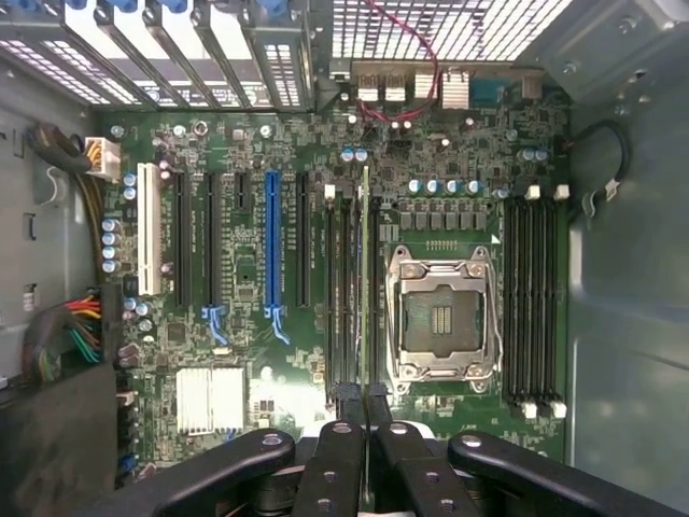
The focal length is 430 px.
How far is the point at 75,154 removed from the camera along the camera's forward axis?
249mm

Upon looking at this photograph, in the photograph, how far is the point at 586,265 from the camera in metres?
0.29

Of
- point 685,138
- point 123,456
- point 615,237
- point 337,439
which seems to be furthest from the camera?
point 123,456

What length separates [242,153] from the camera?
29.1 centimetres

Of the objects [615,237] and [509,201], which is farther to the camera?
[509,201]

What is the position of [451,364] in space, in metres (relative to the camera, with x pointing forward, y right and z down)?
(0.295, 0.075, 0.070)

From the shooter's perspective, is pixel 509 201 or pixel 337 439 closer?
pixel 337 439

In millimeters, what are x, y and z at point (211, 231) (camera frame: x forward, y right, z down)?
(284, -89, -22)

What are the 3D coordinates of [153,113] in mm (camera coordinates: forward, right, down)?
(288, -130, -103)

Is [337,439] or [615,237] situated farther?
[615,237]

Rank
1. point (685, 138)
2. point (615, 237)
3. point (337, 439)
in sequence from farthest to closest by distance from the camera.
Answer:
1. point (615, 237)
2. point (685, 138)
3. point (337, 439)

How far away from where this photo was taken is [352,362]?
11.61 inches

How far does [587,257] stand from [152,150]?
307 millimetres

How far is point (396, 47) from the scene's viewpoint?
0.24 metres

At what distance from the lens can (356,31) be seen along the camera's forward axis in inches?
8.81

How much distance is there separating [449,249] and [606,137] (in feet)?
0.39

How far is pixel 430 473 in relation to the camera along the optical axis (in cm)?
8.5

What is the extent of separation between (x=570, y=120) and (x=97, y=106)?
0.32 m

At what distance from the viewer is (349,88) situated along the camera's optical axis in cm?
28.6

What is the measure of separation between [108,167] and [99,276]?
0.07m

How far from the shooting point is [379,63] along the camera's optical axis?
0.850 feet

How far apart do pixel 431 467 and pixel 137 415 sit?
26.9 centimetres

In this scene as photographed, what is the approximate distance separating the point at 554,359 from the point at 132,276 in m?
0.30
